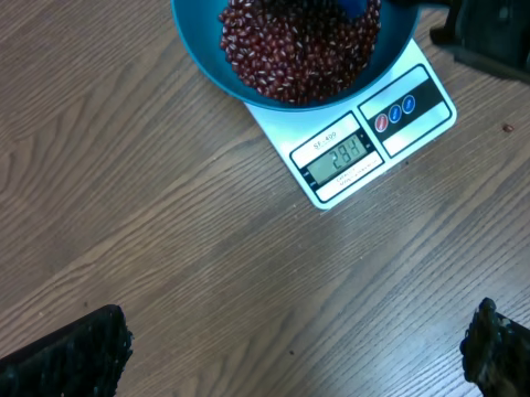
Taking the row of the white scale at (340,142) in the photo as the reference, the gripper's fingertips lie below it.
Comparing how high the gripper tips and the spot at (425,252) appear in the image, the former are lower.
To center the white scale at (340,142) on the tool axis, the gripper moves 3.3 cm to the right and 2.3 cm down.
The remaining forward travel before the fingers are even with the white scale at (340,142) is 23.9 cm.
